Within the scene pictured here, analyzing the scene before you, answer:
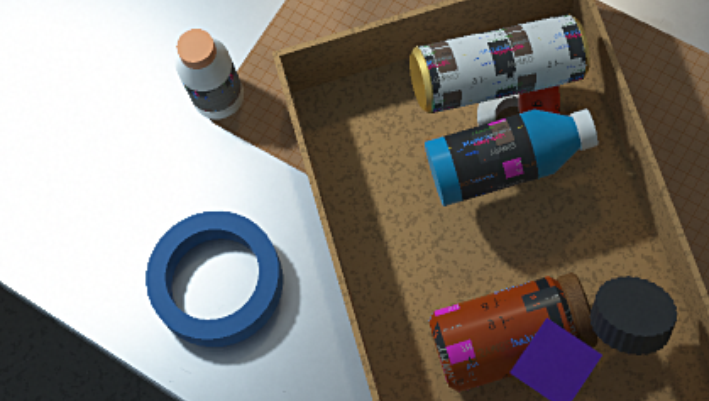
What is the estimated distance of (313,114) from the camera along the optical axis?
1.28 meters

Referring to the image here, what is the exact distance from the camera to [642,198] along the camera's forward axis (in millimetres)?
1217

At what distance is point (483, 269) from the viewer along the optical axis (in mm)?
1211

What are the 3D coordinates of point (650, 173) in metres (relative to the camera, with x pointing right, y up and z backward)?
(0.229, 0.021, -1.162)

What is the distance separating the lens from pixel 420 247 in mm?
1223

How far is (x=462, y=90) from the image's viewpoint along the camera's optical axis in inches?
45.44

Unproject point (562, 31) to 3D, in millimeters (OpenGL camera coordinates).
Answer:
(161, 131, -1165)

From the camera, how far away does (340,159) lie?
1258mm

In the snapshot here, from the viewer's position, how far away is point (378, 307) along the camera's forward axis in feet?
3.97

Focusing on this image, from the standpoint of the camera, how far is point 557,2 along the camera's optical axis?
4.151 feet
